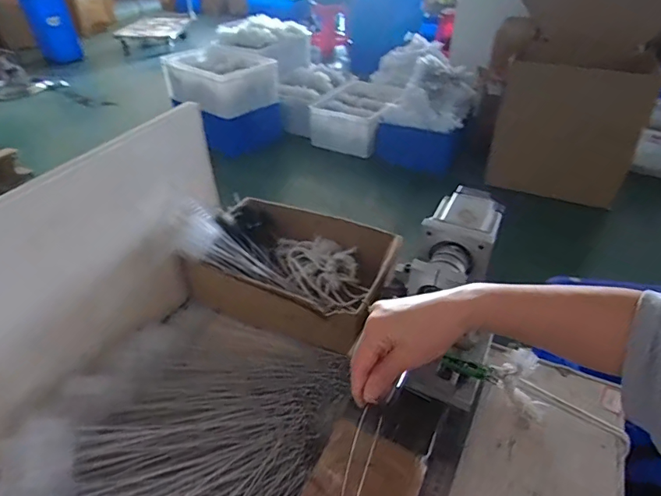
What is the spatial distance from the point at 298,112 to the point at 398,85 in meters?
0.54

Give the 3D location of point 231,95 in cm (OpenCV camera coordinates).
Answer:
(-46.2, -70.9, 212.4)

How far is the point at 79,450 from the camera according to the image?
17.72 inches

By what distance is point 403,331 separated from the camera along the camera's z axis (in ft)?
1.28

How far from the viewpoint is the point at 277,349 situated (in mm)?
615

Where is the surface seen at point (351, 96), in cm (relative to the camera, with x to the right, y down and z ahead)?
(11.7, -82.6, 248.8)

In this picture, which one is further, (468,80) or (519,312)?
(468,80)

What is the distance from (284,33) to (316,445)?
7.957ft

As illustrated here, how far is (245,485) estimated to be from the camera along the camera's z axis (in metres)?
0.46

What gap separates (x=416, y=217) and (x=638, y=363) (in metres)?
1.90

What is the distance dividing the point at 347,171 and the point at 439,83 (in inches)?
23.92

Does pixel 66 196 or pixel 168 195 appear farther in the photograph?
pixel 168 195

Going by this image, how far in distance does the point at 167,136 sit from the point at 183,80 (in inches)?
71.94

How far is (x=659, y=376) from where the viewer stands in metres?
0.35

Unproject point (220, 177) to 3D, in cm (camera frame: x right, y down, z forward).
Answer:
(-48.1, -30.7, 198.9)

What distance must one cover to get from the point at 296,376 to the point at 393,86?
213.7 cm

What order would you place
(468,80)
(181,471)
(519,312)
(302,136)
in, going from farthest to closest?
(302,136) → (468,80) → (181,471) → (519,312)

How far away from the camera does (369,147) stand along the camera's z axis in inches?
91.38

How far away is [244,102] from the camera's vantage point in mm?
2178

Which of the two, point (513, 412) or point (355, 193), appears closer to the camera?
point (513, 412)

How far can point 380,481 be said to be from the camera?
44.6 centimetres

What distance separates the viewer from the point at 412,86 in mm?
2320

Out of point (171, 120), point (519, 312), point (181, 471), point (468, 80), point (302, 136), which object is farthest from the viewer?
point (302, 136)
